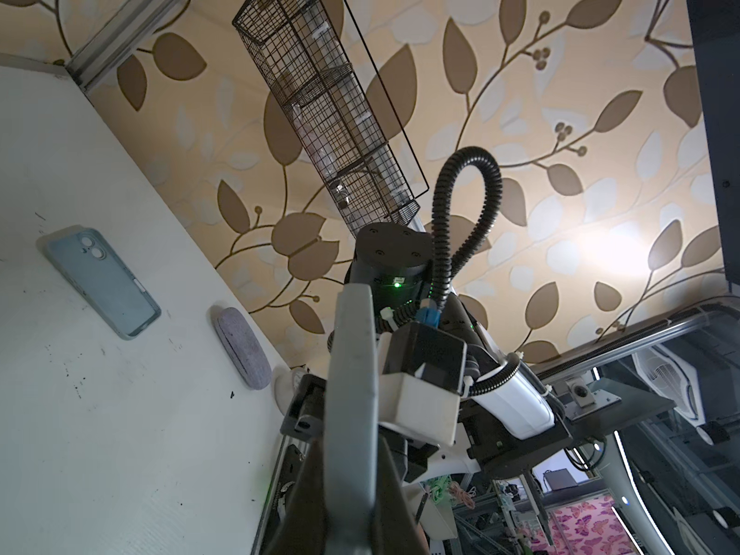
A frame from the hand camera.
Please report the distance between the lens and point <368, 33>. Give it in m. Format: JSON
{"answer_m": 0.539}
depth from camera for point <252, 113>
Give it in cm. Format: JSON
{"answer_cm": 58.9}
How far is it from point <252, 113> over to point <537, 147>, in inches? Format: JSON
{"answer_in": 21.7}
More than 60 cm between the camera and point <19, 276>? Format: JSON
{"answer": false}
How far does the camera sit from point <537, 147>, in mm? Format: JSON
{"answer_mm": 611}
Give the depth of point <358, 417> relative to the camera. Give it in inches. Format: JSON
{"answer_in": 2.6}
